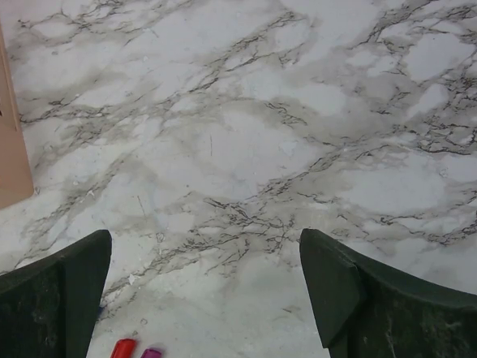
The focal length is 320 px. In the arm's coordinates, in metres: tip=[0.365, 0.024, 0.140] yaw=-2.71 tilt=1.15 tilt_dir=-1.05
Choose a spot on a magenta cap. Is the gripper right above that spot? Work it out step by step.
Magenta cap: at (150, 357)
Where the gripper would land: (237, 255)
Offset right in the picture: about -0.070 m
Offset up in the picture: about -0.080 m
Picture right, in the arm's axes = (cos(yaw), sin(yaw)) = (cos(-2.71), sin(-2.71)) = (-0.908, -0.418)
Picture up, in the arm's axes = (-sin(yaw), cos(yaw)) = (0.418, -0.908)
Move = offset right * picture right + offset up * picture up = -0.070 * (-0.908, -0.418) + (-0.080) * (0.418, -0.908) = (0.030, 0.102) m
Goal = tip + move = (0.365, 0.024) + (0.030, 0.102) = (0.395, 0.126) m
Distance to move = sqrt(0.030^2 + 0.102^2) = 0.106 m
Lined up (within 0.02 m)? 0.106 >= 0.02, so no
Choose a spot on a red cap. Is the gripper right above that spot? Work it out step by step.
Red cap: at (123, 348)
Where the gripper would land: (237, 255)
Offset right in the picture: about -0.093 m
Offset up in the picture: about -0.074 m
Picture right, in the arm's axes = (cos(yaw), sin(yaw)) = (cos(-2.71), sin(-2.71)) = (-0.908, -0.418)
Picture up, in the arm's axes = (-sin(yaw), cos(yaw)) = (0.418, -0.908)
Move = offset right * picture right + offset up * picture up = -0.093 * (-0.908, -0.418) + (-0.074) * (0.418, -0.908) = (0.054, 0.106) m
Goal = tip + move = (0.365, 0.024) + (0.054, 0.106) = (0.419, 0.130) m
Distance to move = sqrt(0.054^2 + 0.106^2) = 0.119 m
Lined up (within 0.02 m)? 0.119 >= 0.02, so no
